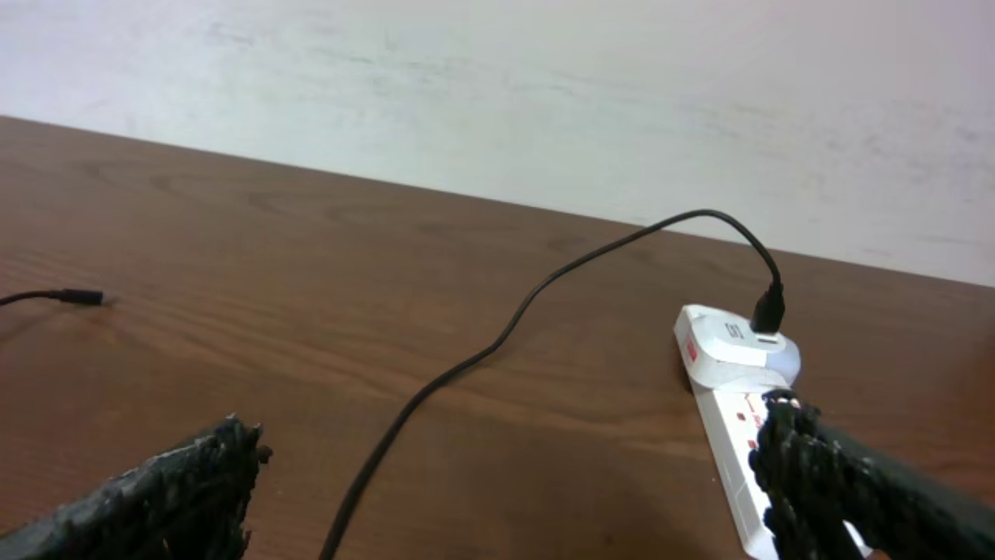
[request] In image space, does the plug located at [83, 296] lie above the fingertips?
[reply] Yes.
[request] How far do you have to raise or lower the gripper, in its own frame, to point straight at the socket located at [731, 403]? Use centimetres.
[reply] It's 13.1 centimetres down in the gripper's frame.
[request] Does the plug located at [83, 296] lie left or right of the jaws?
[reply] Left, that's it.
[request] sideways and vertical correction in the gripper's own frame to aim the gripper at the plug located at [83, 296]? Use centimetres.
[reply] Move 30.9 centimetres left and 9.7 centimetres down.
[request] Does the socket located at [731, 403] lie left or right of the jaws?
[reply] Right, that's it.
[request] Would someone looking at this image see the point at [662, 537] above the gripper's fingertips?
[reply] No.
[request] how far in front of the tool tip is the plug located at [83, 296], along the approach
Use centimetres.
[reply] The plug located at [83, 296]: 26.0 centimetres.
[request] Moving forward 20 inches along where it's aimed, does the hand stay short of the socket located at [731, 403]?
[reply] no
